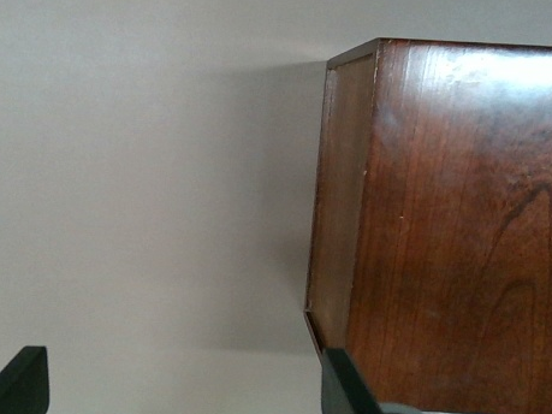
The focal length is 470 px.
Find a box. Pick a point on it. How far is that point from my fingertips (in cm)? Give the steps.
Where the fingertips would meet: pixel (185, 372), depth ≈ 16.4 cm
Box: pixel (474, 226), depth ≈ 41.1 cm
Forward = object depth - fingertip depth = 41.1 - 16.4 = 24.7 cm
Right of the fingertips ≈ 24.1 cm
Down from the fingertips ≈ -3.5 cm
Straight-line distance = sqrt(forward^2 + right^2 + down^2) = sqrt(24.7^2 + 24.1^2 + (-3.5)^2) = 34.7 cm
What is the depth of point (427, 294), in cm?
42.5
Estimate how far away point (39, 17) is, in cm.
59.2
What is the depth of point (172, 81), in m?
0.602
